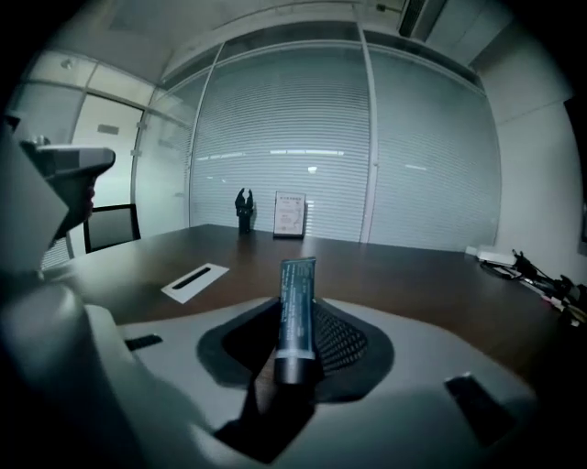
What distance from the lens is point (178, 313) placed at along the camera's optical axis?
0.561ft

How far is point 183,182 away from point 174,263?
0.952m

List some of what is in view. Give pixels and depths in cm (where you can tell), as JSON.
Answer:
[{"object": "card", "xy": [195, 279], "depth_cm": 27.6}, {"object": "tube", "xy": [297, 295]}]

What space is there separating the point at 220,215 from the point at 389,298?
3.293ft

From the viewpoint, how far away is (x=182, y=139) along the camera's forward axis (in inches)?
34.11

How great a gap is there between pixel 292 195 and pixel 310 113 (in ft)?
1.734

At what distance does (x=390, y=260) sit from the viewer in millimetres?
480

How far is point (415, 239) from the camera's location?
67.8 cm

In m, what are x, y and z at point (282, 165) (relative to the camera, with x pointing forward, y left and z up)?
(0.763, 0.072, 0.377)

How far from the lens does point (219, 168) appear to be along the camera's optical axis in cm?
84.0

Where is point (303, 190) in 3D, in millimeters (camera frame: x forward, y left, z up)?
(769, -44, 227)

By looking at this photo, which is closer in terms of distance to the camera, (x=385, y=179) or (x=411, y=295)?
(x=411, y=295)

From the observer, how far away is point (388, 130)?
604mm

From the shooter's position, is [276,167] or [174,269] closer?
[174,269]

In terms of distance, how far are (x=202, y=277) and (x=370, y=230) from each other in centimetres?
79.5

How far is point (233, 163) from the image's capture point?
81.6cm

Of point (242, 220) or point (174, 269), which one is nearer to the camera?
point (174, 269)

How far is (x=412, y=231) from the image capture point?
67.6cm
